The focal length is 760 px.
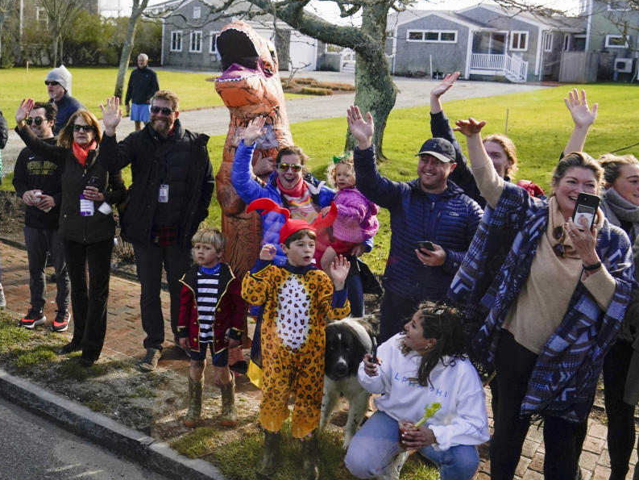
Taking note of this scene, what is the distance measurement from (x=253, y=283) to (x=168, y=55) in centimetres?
3634

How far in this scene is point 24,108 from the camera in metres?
6.03

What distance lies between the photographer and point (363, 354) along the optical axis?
448 centimetres

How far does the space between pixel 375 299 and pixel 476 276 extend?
12.0 ft

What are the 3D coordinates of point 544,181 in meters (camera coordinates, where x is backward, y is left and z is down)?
(-11.93, -3.50, -0.92)

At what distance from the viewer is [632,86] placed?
28061 mm

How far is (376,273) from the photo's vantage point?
8128mm

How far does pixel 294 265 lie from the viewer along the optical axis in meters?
4.41

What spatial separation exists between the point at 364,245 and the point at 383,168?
7.53 metres

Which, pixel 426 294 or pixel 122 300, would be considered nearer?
pixel 426 294

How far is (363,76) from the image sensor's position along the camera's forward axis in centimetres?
1187

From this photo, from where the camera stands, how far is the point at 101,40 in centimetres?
3738

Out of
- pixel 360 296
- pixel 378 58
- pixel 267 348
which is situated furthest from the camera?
pixel 378 58

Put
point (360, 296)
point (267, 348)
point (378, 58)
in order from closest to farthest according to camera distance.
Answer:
point (267, 348), point (360, 296), point (378, 58)

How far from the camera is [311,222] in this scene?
5.26m

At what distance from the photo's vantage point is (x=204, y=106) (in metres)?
23.4

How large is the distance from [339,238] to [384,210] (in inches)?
219

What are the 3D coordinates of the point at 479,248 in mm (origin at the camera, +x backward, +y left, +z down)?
(-3959, -825, 42)

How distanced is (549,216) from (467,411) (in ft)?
3.46

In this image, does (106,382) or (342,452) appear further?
(106,382)

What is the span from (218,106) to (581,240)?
2111cm

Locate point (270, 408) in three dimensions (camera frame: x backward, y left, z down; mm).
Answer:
(-4332, 280, 958)

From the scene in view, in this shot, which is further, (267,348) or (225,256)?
(225,256)
